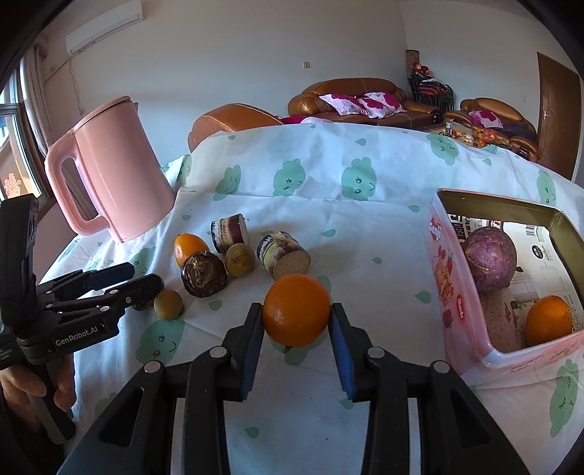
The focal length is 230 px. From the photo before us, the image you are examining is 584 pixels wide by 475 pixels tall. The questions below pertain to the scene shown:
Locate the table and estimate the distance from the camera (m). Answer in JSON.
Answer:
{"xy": [383, 234], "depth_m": 0.198}

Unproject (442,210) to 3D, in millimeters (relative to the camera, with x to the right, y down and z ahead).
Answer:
(111, -31, 140)

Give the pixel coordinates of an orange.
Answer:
(548,320)

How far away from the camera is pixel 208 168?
1.085 ft

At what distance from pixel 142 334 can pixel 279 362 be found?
0.126m

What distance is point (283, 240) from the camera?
168 mm

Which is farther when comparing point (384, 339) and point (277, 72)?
point (277, 72)

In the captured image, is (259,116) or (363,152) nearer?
(363,152)

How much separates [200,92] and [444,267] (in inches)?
95.57

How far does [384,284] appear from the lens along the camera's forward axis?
0.159 metres

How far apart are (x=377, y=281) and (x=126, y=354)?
0.221 metres

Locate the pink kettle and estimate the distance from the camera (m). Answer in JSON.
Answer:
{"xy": [113, 172], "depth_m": 0.226}

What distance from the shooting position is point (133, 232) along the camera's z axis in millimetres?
285

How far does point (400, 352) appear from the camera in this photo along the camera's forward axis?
0.392ft

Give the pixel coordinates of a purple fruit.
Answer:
(491, 256)

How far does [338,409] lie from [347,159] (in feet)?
0.855

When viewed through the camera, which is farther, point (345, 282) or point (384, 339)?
point (345, 282)

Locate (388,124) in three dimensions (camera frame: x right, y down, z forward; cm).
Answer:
(97.7, -132.0, 190.1)

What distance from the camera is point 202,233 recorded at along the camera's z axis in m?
0.247

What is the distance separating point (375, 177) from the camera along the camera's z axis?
0.804ft

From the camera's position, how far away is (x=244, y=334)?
8.7 centimetres

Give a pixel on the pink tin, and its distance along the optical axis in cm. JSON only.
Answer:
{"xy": [451, 292], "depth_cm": 11.7}
